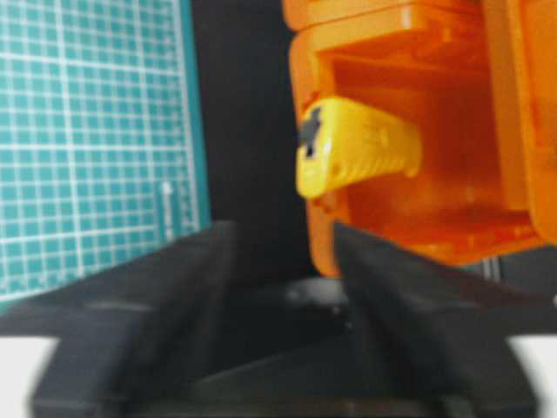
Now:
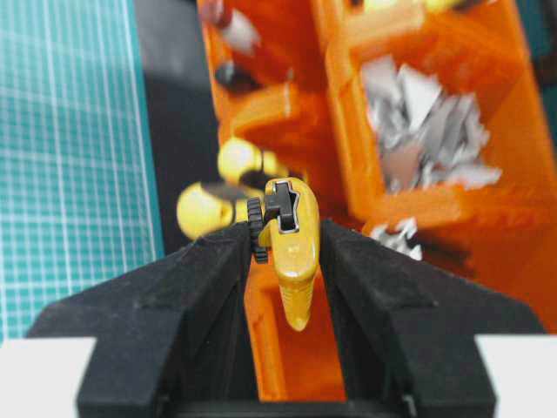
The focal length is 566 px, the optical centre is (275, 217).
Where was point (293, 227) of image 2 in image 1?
moved
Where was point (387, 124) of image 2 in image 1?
out of view
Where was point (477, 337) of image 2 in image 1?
on the gripper
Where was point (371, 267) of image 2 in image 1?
on the gripper
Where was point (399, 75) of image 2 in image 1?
out of view
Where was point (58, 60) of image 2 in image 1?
out of view
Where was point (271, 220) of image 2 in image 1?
moved
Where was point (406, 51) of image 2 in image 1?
out of view
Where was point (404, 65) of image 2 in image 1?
out of view
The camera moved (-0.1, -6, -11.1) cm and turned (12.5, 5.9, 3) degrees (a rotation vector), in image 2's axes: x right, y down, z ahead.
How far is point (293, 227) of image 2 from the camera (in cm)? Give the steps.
Match in image 1: it moved, so can't triangulate
Depth by eye ≈ 13.8 cm
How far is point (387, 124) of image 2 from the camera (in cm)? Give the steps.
Match in image 1: out of view, so can't triangulate
Depth by eye ≈ 33.8 cm
